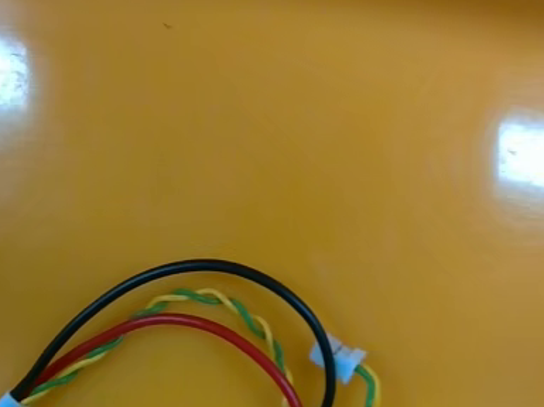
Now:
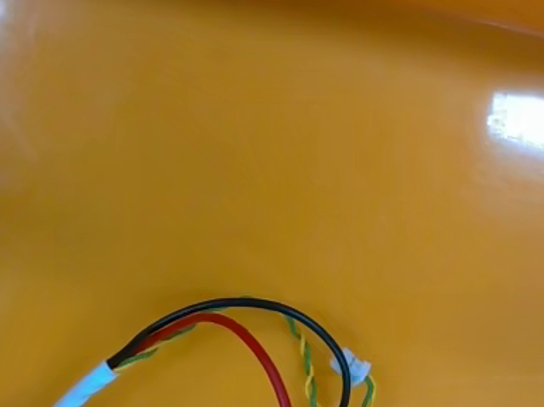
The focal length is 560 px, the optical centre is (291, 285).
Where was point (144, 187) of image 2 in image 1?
[66, 243]
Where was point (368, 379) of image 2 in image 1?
moved
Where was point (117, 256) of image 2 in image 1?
[35, 334]
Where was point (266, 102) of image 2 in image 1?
[216, 125]
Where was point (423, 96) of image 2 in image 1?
[418, 105]
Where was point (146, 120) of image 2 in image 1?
[63, 158]
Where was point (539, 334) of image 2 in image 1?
out of view
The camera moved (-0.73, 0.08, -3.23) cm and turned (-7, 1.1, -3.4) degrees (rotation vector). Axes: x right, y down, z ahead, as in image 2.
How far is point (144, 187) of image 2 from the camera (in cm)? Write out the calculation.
Same point in image 1: (66, 243)
Lens distortion: small
Without the rotation = (66, 243) rotated by (7, -1.1, 3.4) degrees = (54, 159)
Parallax in x = 54 - 144 = -90 px
Pixels from centre = 54 - 291 = -237 px
Depth = (focal length · move right - pixels from centre · move ahead) / parallax = (560 · (-0.73) - (-237) · (-3.23)) / (-90) = (-408.8 - 765.51) / (-90) = -1174.31 / (-90) = 13.0 cm
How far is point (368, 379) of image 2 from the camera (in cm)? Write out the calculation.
Same point in image 1: it moved, so can't triangulate
Estimated depth ≈ 14.2 cm
